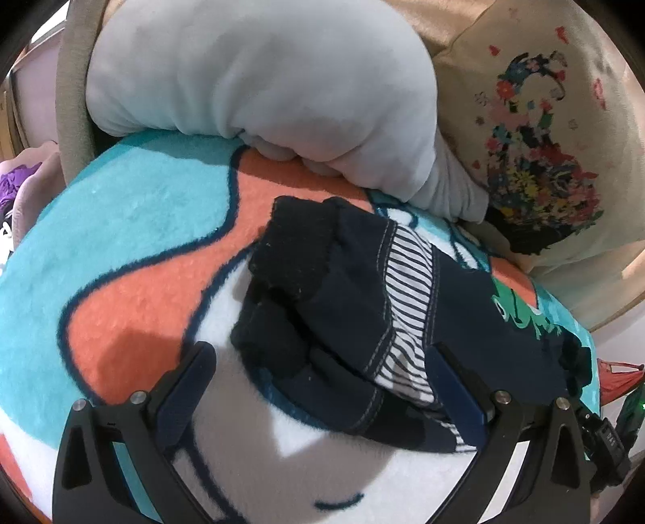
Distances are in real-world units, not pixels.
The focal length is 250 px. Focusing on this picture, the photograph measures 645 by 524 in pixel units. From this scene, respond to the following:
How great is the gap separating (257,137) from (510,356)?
0.976 ft

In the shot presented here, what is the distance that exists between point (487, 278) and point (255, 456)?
24.5 cm

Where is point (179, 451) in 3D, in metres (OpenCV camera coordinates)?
(-0.067, 0.085, 0.081)

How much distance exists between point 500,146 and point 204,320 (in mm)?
259

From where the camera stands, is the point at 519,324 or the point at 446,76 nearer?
the point at 446,76

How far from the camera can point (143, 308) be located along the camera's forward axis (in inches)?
4.28

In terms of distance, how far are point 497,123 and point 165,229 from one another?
0.880ft

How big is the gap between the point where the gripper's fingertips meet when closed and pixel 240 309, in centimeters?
4.7

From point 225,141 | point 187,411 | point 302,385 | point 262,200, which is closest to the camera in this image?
point 187,411

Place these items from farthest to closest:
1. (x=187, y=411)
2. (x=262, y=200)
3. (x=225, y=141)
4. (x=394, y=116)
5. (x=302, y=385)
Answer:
(x=225, y=141) → (x=262, y=200) → (x=394, y=116) → (x=302, y=385) → (x=187, y=411)

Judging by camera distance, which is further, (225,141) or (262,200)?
(225,141)

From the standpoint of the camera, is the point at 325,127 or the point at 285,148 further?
the point at 285,148

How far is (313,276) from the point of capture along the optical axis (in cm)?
11.5

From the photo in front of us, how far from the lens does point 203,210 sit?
156mm

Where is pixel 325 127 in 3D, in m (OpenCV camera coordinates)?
(0.003, -0.099, 0.149)

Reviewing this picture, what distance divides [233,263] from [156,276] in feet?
0.160

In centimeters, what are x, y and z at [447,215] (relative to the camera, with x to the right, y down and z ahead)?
(13.7, -6.2, 23.9)

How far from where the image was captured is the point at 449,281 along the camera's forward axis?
0.167 metres

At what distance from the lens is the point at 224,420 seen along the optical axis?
0.322 ft

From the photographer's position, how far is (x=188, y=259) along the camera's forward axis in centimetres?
13.4

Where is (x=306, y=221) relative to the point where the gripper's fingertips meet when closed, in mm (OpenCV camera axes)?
(-8, -62, 0)

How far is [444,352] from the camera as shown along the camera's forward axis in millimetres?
91

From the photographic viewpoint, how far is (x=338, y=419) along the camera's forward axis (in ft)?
0.343

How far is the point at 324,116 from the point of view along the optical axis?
14.0 cm

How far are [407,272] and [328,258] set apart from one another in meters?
0.061

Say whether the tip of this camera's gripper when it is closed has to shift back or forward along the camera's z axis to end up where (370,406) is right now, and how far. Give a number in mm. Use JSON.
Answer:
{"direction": "back", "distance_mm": 25}

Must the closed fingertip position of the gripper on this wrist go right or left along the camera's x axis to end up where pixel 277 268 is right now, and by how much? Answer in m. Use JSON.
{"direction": "left", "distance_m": 0.020}
